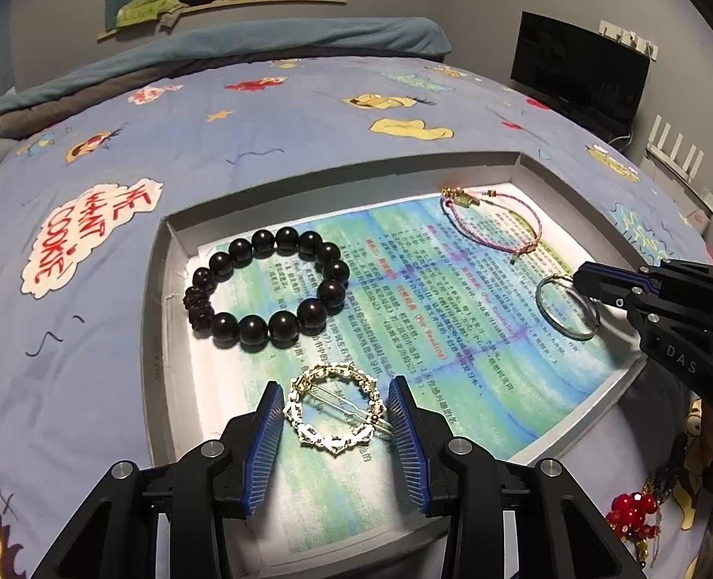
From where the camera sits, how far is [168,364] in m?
0.117

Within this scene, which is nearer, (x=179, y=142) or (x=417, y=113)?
(x=179, y=142)

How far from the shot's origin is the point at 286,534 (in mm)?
87

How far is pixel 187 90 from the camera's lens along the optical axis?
523mm

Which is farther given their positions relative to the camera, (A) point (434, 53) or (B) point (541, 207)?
(A) point (434, 53)

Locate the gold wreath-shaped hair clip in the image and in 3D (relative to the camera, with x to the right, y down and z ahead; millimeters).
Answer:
(335, 410), at (-8, 50, 124)

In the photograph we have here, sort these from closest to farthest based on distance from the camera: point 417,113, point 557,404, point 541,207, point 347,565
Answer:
point 347,565
point 557,404
point 541,207
point 417,113

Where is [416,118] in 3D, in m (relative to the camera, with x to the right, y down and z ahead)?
(0.083, -0.233, 0.378)

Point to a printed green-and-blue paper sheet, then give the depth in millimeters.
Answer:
(440, 331), 155 millimeters

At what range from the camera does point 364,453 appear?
0.368 feet

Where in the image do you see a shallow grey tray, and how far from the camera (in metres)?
(157,341), 0.116 metres

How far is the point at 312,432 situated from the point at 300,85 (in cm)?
59.0

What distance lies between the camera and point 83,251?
17.8cm

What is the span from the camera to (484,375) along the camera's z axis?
138 mm

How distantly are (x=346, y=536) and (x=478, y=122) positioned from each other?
508 mm

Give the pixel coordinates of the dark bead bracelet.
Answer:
(266,288)

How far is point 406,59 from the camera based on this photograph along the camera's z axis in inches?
33.61

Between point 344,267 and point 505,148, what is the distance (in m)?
0.315

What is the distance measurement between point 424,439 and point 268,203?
164 mm

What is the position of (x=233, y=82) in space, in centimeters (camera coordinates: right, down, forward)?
(-25.9, -46.2, 54.4)

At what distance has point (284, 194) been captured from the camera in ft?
0.623
